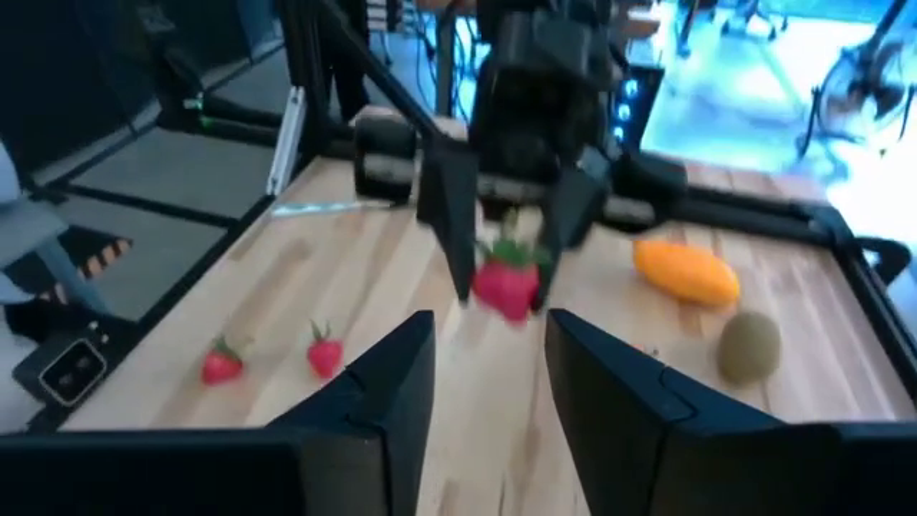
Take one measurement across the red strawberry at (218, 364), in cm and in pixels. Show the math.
Physical span: about 3.3 cm
Edge pixels: (202, 377), (234, 353)
Span in pixels = sqrt((234 - 202)^2 + (377 - 353)^2) = 40 px
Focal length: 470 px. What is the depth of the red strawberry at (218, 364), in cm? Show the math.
Depth = focal length * physical span / span in pixels = 470 * 3.3 / 40 = 38.8 cm
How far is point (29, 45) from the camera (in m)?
1.872
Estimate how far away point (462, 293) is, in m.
0.214
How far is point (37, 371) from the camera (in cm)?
35.8
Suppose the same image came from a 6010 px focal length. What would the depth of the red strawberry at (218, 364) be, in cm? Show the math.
Depth = focal length * physical span / span in pixels = 6010 * 3.3 / 40 = 495.8 cm
